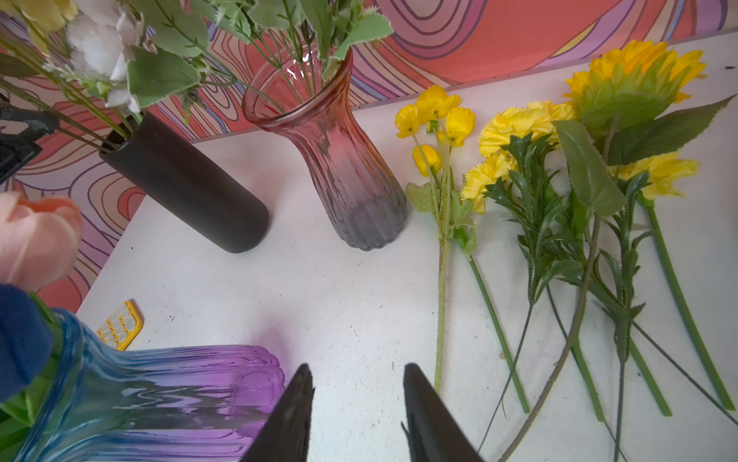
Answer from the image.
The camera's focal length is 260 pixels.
wrist-cam end effector alignment to the picked yellow flowers seen at [518, 120] = 16.2 centimetres to the right, 6.4 centimetres up.
fingertip distance (the purple vase seen at [179, 380]) = 20.7 centimetres.
range to the picked yellow flowers seen at [518, 120] = 26.1 centimetres.
